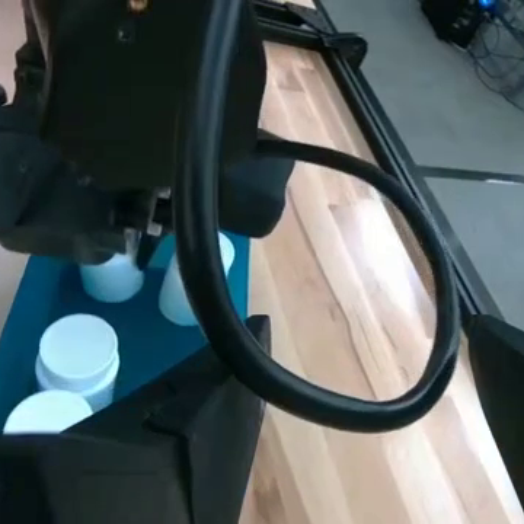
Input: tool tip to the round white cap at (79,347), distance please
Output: 0.193 m.
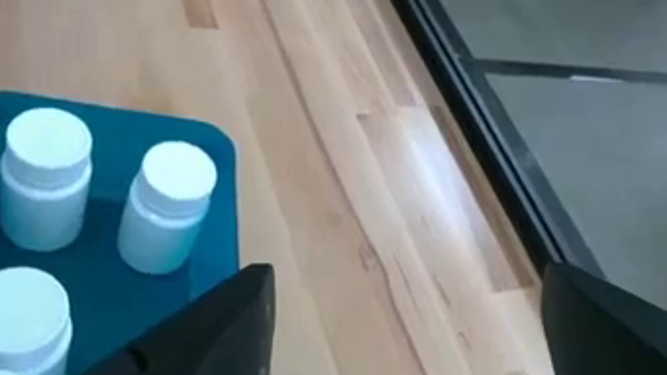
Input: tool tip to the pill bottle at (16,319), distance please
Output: 0.192 m.
